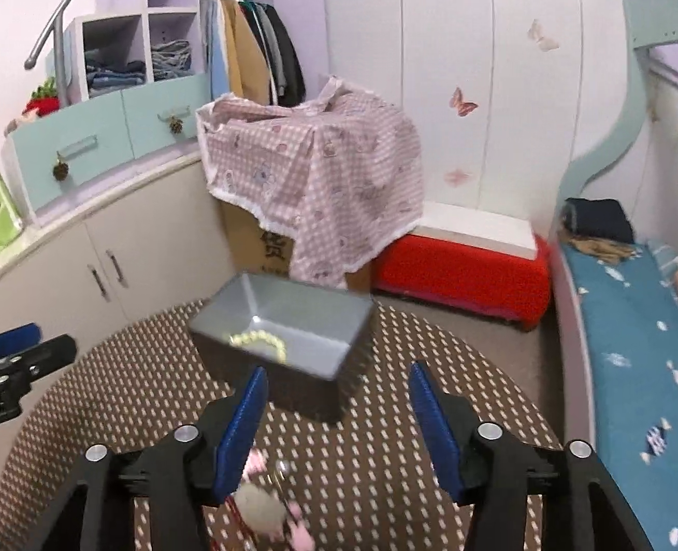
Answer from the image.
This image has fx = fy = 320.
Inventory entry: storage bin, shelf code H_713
Operator: Does the spot at column 408, row 130 fall at a range of less than 100 in from the camera? True or false?
Robot: true
Operator: In terms of distance from the camera, by what margin does the spot at column 163, row 243 exceed the grey box at column 288, row 322?
Robot: 22.7 in
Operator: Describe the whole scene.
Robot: A robot's dark gripper fingers with blue pads reach over a round table with a brown, white-dotted covering. On the table are a grey open box and some small trinkets. Behind it are cabinets, hanging clothes, a pink checkered cloth over a cardboard box, and a bed with blue bedding.
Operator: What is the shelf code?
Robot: The shelf code is H_713.
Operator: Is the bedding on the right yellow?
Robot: No, the bedding on the right is blue.
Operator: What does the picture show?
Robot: It shows a bedroom with robot grippers over a round, dotted table that holds an open grey container.
Operator: Need depth of the round counter at column 381, row 493 from the camera.
Robot: 7.6 in
Operator: I need the actual distance from the round counter at column 381, row 493 to the spot at column 84, row 141, not the on-screen one.
Robot: 41.2 in
